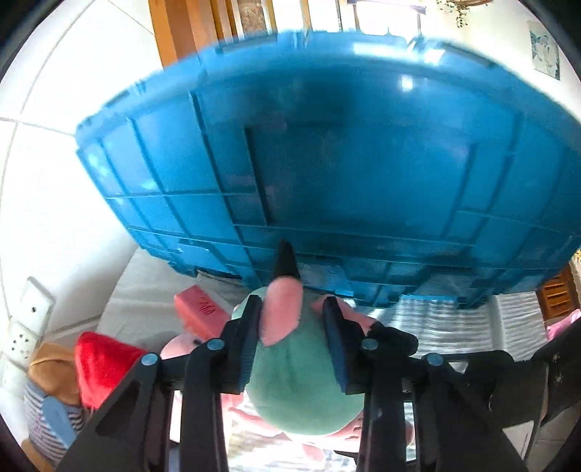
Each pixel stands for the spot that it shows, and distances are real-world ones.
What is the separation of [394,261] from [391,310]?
0.173 metres

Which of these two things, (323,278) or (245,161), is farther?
(323,278)

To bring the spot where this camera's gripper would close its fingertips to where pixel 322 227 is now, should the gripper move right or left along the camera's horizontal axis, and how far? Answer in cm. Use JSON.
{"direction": "right", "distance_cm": 2.1}

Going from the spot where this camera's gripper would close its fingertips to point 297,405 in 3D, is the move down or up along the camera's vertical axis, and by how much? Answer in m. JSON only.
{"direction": "down", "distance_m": 0.054}

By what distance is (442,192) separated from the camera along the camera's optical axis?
101 mm

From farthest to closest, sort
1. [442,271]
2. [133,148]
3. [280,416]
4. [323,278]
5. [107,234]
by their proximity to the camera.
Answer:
[107,234] → [323,278] → [442,271] → [133,148] → [280,416]

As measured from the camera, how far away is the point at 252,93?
8.8 centimetres

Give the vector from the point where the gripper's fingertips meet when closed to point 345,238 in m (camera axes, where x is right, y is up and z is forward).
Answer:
(0.038, 0.040, 0.018)

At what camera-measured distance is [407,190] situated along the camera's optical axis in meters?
0.108

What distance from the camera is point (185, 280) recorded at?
1.215ft

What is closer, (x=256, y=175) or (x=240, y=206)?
(x=256, y=175)

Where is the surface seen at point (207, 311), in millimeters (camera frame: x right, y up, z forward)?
(-91, -73, 227)

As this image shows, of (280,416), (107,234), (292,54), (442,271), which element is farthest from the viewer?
(107,234)

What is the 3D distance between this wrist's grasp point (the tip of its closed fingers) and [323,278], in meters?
0.068

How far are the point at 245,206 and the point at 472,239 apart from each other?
6.36 inches

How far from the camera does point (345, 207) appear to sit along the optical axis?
129 millimetres

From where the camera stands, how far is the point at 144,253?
16.99 inches

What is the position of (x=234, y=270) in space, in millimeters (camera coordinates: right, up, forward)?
(-57, -26, 221)

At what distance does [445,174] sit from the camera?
0.093 meters

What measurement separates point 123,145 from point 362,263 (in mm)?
209

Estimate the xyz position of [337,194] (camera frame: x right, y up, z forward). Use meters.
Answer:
(0.027, 0.029, 0.123)

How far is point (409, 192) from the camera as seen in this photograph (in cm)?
10.8

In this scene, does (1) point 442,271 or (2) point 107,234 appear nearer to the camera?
(1) point 442,271

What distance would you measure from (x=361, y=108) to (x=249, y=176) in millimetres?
74

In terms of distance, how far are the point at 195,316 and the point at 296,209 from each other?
0.164 m

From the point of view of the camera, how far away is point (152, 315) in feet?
1.065

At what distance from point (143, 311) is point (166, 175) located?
31.2 centimetres
